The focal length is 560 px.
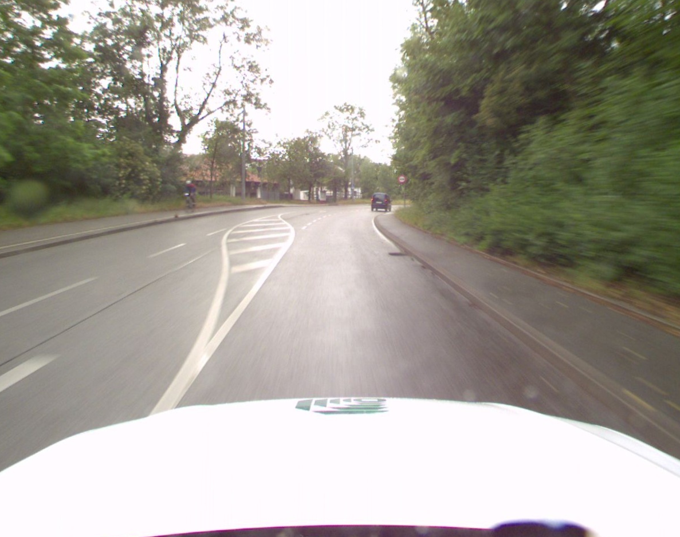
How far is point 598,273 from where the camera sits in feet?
26.1

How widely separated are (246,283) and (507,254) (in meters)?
5.37

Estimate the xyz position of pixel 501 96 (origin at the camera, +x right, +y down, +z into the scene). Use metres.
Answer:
(4.15, -4.36, 13.83)

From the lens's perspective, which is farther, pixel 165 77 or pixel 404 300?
pixel 165 77

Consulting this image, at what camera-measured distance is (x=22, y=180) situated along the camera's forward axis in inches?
916

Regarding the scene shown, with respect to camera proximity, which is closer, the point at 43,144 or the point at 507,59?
the point at 507,59

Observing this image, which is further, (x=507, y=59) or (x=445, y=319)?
(x=507, y=59)

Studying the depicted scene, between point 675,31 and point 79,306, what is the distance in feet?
30.0

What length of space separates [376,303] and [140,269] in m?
5.21

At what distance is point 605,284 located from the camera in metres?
7.56

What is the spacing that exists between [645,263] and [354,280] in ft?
14.8

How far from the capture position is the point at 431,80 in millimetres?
16768

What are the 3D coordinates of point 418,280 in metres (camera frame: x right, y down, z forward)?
(1.34, 0.17, 9.71)

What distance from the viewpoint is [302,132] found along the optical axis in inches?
2784

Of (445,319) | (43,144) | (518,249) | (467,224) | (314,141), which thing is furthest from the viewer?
(314,141)

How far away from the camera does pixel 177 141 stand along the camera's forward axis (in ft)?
130

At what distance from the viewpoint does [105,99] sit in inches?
1512

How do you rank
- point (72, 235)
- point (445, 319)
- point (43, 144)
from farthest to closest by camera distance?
point (43, 144), point (72, 235), point (445, 319)

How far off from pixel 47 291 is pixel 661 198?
28.2 feet

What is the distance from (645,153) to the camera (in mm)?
6843

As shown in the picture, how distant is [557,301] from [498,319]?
0.97m

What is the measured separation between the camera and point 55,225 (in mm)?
19024

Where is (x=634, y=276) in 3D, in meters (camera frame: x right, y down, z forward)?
(3.88, 0.08, 7.46)
